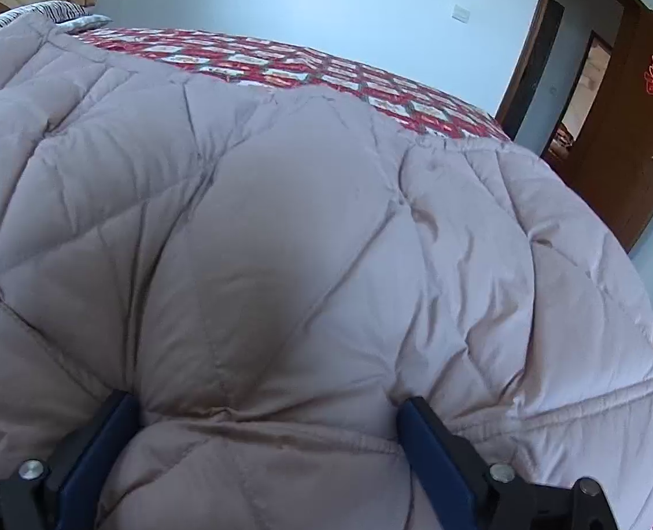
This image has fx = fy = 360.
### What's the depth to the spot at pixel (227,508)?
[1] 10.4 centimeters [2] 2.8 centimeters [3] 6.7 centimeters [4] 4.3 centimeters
3

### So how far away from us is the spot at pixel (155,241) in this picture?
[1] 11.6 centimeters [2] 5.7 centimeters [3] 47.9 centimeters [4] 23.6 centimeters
1

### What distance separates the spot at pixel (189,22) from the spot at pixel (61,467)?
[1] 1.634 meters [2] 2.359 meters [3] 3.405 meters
2

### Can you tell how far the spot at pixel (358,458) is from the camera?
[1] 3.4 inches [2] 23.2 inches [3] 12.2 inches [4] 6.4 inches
1

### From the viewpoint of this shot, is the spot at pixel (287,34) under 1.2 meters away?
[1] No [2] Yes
1

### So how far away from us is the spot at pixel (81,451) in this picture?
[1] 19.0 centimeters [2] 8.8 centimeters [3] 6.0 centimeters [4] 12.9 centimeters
3

